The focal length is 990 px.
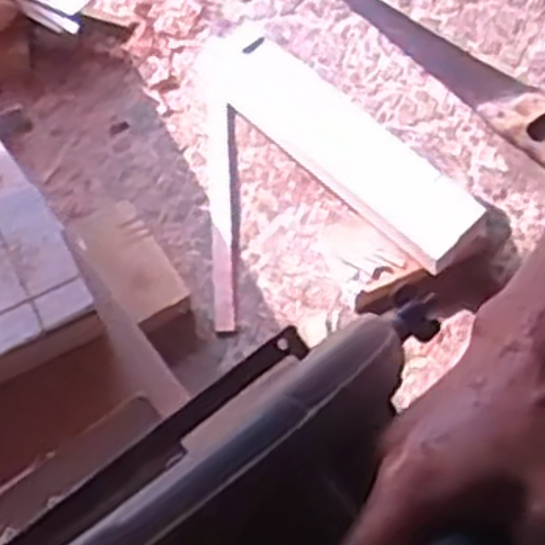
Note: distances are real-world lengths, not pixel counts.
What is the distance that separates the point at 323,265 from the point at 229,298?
0.482 ft

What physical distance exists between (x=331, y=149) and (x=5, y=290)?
0.858 metres

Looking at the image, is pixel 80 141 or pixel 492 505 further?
pixel 80 141

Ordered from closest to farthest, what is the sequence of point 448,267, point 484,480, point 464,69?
point 484,480 < point 448,267 < point 464,69

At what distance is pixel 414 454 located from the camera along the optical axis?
14.35 inches

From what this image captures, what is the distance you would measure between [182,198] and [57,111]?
249 mm

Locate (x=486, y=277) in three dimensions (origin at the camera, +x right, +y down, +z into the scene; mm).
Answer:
(325, 9, 1488)

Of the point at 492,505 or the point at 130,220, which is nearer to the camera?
the point at 492,505

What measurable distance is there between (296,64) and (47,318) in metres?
0.947

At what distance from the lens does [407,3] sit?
5.477 ft

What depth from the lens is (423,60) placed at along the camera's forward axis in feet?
5.368

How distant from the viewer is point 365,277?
4.742 ft

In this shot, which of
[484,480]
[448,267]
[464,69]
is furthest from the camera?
[464,69]

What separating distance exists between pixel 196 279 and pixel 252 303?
0.090 metres

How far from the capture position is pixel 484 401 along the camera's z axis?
0.374 metres

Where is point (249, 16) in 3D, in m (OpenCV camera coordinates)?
(-0.040, -0.434, 1.655)

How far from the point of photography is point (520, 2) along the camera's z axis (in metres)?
1.666

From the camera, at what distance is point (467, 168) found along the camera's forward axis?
157.5 centimetres

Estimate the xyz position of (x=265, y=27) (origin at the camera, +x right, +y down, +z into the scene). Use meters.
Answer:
(-0.013, -0.412, 1.641)

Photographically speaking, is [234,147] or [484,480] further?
[234,147]

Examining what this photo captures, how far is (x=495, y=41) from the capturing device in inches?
64.21

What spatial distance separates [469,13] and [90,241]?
746 millimetres

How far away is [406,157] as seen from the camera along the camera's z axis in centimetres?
147.9
